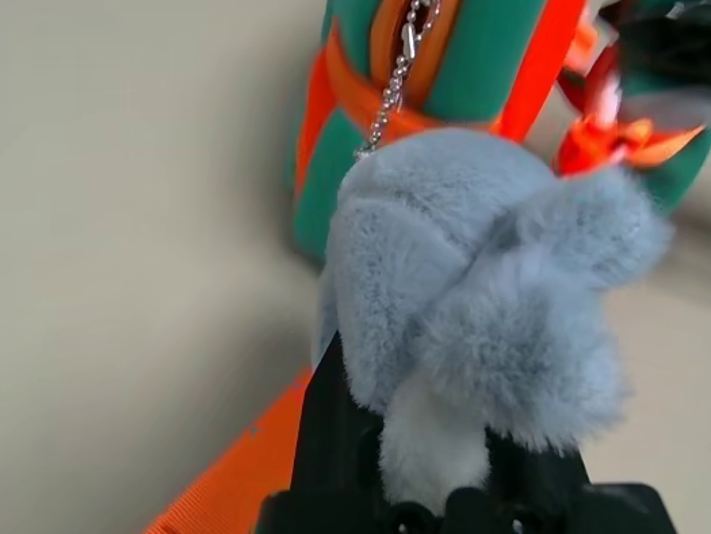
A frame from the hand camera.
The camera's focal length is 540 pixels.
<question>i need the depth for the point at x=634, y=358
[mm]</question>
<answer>roughly 273 millimeters</answer>
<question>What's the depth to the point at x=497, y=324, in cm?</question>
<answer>roughly 6.8 centimeters</answer>
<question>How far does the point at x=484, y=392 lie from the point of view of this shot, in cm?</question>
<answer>roughly 6.8 centimeters</answer>
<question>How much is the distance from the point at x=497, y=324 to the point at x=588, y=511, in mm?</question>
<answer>roughly 24 millimeters</answer>
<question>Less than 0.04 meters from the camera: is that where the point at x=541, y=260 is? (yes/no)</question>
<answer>no</answer>
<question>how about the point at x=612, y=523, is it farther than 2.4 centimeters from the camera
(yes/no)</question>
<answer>yes</answer>
